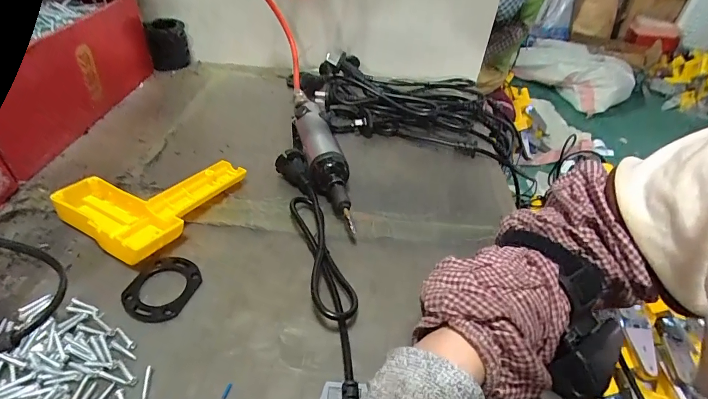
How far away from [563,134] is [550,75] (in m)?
0.404

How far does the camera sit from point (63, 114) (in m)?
0.451

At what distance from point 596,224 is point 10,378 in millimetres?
408

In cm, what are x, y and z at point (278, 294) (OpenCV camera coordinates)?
(-6.3, 7.9, 32.8)

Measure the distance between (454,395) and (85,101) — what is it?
517mm

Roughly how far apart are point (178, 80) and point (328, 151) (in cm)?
33.1

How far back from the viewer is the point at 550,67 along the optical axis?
2151 mm

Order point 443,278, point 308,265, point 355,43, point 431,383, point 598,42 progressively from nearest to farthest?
point 431,383 < point 443,278 < point 308,265 < point 355,43 < point 598,42

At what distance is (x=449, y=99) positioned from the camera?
590 mm

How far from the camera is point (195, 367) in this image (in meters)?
0.276

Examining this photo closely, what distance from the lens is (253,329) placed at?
0.988 feet

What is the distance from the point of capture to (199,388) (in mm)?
265

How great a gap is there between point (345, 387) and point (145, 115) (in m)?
0.447

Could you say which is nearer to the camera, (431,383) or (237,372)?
(431,383)

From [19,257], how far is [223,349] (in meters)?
0.199

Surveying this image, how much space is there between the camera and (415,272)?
34.9cm

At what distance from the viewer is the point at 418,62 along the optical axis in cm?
58.6

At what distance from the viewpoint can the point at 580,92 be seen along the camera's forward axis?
209.2cm

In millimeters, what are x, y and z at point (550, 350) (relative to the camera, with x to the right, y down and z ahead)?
(129, 99, 260)

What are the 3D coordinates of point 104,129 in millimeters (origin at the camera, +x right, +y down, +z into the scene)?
(-314, -88, 499)

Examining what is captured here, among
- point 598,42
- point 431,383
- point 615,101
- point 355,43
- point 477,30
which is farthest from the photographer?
point 598,42

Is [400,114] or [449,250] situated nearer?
[449,250]

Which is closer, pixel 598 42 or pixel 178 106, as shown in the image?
pixel 178 106
